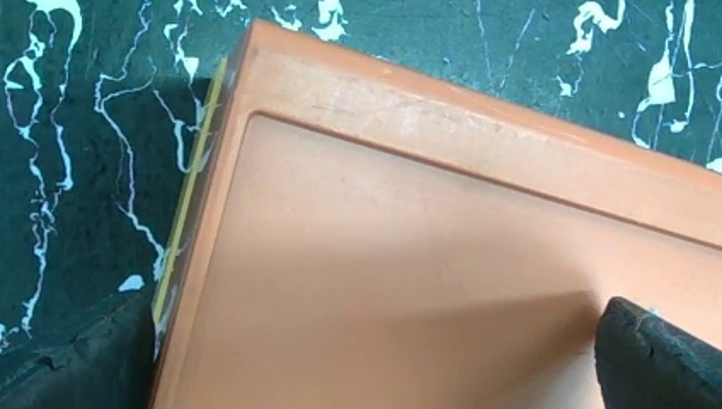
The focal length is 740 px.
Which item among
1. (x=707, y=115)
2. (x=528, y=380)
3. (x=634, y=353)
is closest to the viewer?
(x=634, y=353)

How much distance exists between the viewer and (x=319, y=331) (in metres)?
0.136

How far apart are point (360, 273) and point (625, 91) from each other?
0.693 ft

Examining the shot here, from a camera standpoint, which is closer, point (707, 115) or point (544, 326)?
point (544, 326)

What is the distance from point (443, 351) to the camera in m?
0.142

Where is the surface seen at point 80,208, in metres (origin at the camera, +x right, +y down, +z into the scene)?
(-0.097, 0.002, 0.259)

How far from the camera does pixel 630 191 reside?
0.470 feet

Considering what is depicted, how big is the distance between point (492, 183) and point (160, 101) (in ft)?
0.522

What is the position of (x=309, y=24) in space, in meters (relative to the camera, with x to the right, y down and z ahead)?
(-0.019, -0.066, 0.272)

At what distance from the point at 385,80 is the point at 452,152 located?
0.018 metres

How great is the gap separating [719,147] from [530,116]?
0.726ft

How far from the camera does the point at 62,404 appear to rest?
105 millimetres

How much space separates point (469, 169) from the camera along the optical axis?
13.6 centimetres

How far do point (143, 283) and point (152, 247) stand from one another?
0.044 ft

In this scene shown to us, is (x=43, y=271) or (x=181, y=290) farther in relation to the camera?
(x=43, y=271)

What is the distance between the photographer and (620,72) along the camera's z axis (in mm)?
304

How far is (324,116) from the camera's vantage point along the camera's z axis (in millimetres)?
128

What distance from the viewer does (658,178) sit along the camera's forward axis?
0.473ft

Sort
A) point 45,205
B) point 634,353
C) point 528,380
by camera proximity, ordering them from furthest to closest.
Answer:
point 45,205, point 528,380, point 634,353

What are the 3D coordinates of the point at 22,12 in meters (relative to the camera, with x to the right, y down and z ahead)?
(-0.112, -0.064, 0.249)

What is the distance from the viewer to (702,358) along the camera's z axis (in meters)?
0.107

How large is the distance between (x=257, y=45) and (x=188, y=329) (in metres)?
0.050
